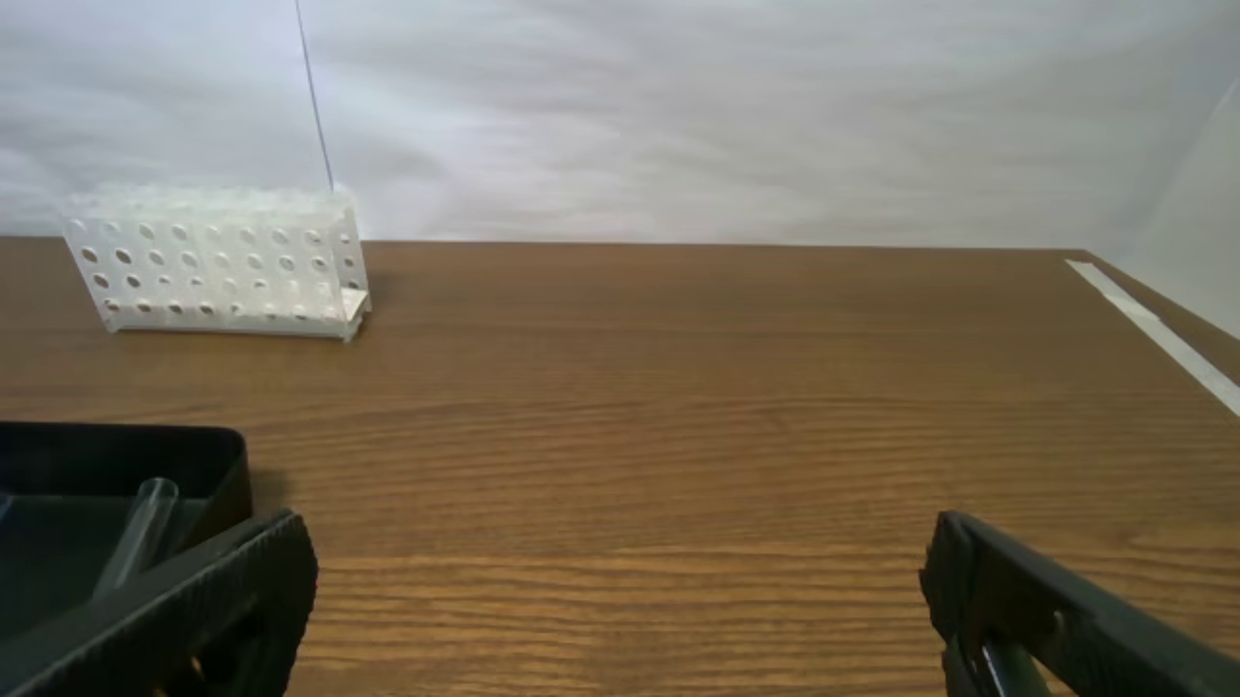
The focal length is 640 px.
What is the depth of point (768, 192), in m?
0.612
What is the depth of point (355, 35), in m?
0.513
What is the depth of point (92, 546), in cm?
29.7
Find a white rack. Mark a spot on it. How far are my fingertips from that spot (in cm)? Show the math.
Where the fingertips would meet: pixel (624, 542), depth ≈ 9.8 cm
White rack: pixel (204, 260), depth ≈ 42.5 cm
Forward = object depth − fingertip depth = 42.5 − 9.8 = 32.7 cm
Right of the fingertips ≈ -28.3 cm
Down from the fingertips ≈ -9.3 cm
Straight-line distance = √(forward² + right² + down²) = √(32.7² + (-28.3)² + (-9.3)²) = 44.2 cm
